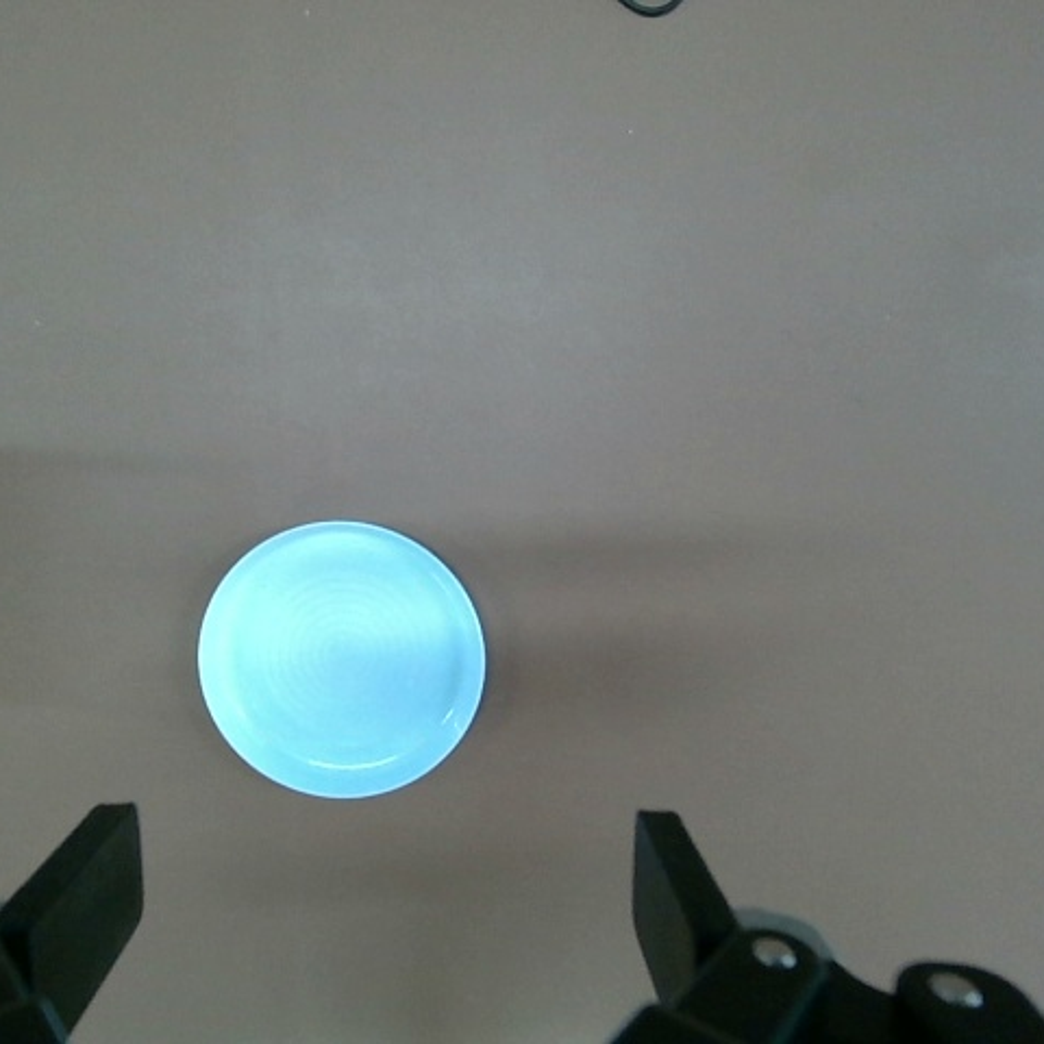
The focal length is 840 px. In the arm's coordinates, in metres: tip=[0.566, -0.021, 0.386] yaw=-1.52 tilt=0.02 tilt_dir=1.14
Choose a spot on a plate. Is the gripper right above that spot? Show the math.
Plate: pixel (342, 640)
Spot straight below the gripper: (437, 551)
Gap right in the image ≈ -0.064 m
Gap up in the image ≈ -0.059 m
Image right, in the arm's axes = (cos(yaw), sin(yaw)) = (cos(-1.52), sin(-1.52)) = (0.051, -0.999)
Image up, in the arm's axes = (-sin(yaw), cos(yaw)) = (0.999, 0.051)
Move = gap right * image right + gap up * image up = -0.064 * (0.051, -0.999) + (-0.059) * (0.999, 0.051) = (-0.062, 0.061) m
New position = tip + move = (0.566, -0.021) + (-0.062, 0.061) = (0.504, 0.040) m
Distance to move = sqrt((-0.062)^2 + 0.061^2) = 0.087 m
Lined up (within 0.02 m)? 0.087 >= 0.02, so no
